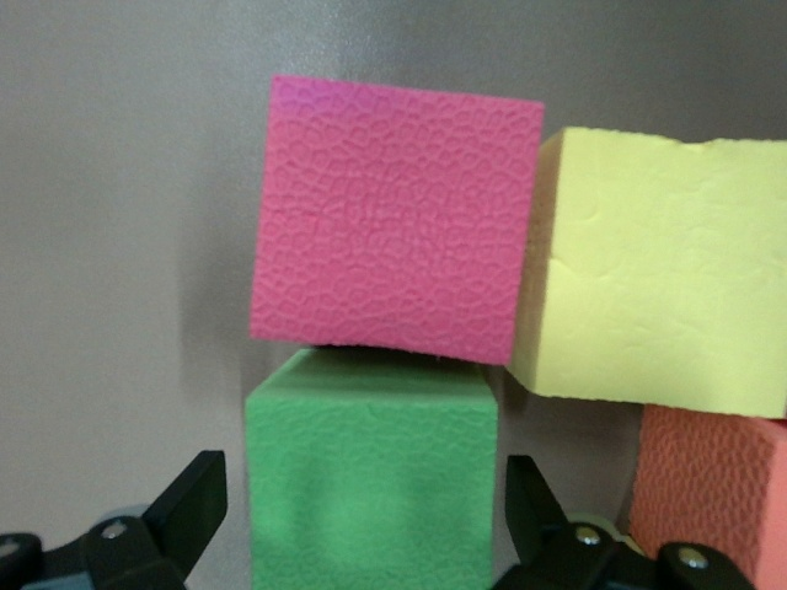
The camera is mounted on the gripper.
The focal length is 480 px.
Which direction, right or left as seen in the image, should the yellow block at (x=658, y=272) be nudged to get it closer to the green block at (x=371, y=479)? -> left
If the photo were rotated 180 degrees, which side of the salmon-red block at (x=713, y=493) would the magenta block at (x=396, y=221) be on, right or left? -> right
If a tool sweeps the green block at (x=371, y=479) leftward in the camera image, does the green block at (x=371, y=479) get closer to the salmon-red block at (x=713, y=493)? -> no
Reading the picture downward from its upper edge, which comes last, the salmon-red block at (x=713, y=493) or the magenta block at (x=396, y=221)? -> the salmon-red block
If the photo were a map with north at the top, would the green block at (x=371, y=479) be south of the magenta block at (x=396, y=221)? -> yes
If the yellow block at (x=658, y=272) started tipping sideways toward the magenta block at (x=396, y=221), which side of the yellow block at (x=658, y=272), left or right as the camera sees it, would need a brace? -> left
